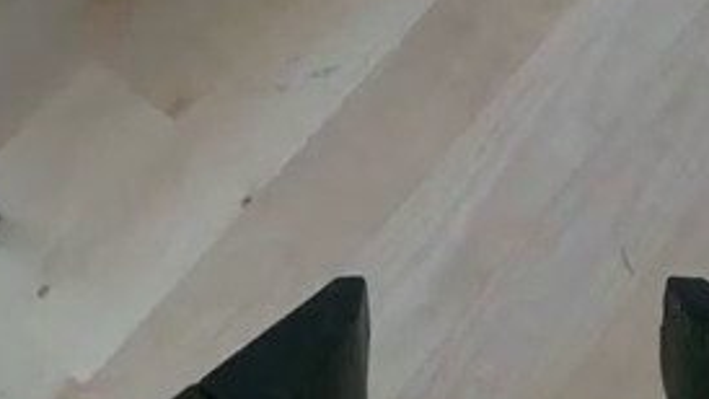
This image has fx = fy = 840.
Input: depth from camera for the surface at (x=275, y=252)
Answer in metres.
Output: 0.339 m
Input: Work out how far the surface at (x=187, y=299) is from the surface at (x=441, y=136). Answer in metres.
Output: 0.121 m
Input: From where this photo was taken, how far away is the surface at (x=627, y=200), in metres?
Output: 0.339 m
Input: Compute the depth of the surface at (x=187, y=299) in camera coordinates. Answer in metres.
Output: 0.336 m
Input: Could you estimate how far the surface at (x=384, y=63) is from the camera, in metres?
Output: 0.358 m
